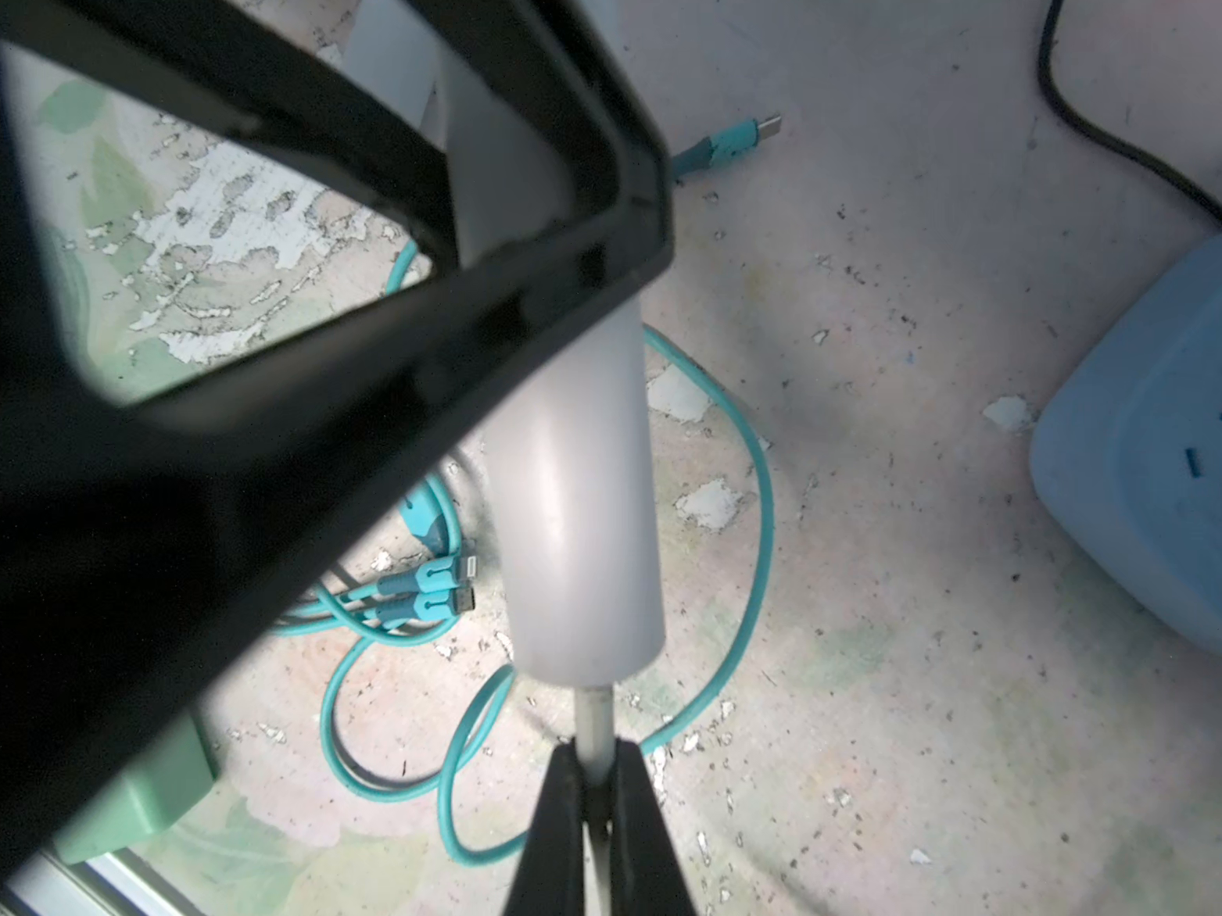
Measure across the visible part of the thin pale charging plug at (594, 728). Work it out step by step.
True span ≈ 1.5 cm
Edge pixels: (592, 688), (597, 785)
Span in the image = √((597 − 592)² + (785 − 688)²) = 97 px
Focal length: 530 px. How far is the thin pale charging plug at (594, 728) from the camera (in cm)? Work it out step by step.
Depth = focal length × true span / span in the image = 530 × 1.5 / 97 = 8.2 cm
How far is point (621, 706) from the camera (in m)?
0.177
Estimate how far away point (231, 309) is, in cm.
18.0
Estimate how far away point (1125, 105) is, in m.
0.156
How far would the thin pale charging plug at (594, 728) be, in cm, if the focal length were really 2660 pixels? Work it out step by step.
Depth = focal length × true span / span in the image = 2660 × 1.5 / 97 = 41.1 cm
